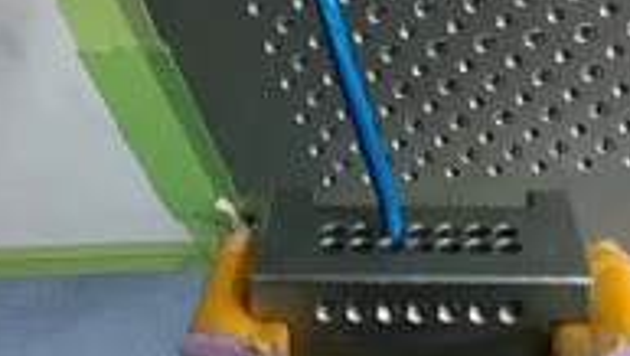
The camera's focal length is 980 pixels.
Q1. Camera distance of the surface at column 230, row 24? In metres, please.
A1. 0.411 m

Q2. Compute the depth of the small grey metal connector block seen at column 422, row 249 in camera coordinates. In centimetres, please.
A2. 12.3 cm

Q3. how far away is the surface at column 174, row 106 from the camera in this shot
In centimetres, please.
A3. 45.3 cm

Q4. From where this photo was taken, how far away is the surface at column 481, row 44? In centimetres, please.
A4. 39.0 cm

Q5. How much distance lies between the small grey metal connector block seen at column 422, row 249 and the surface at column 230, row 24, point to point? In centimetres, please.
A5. 30.1 cm

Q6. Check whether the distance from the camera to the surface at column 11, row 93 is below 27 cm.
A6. no

